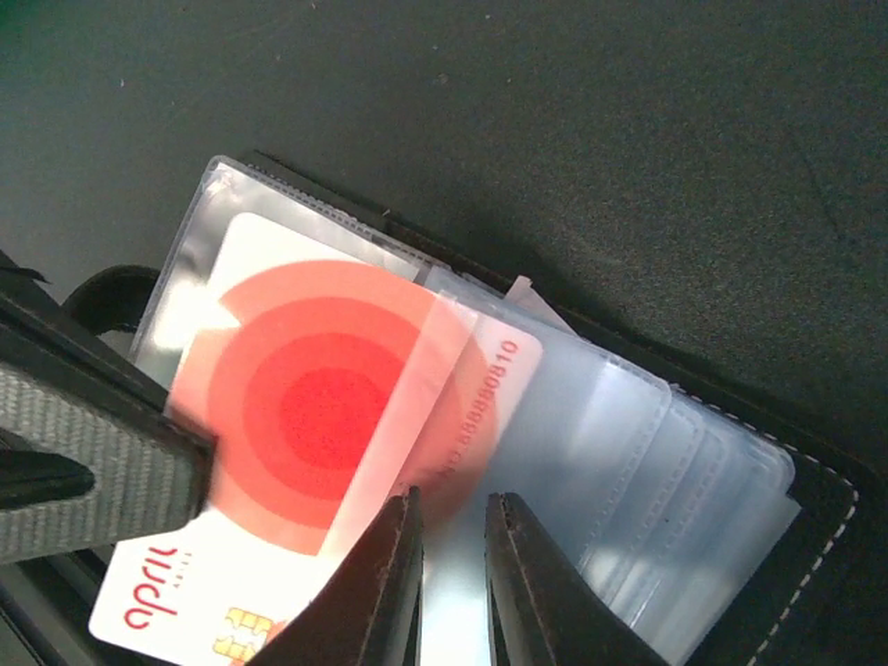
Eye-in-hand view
(1) How far is the card holder at (806,572) from the end effector fingertips (inches)?
Solution: approx. 2.2 inches
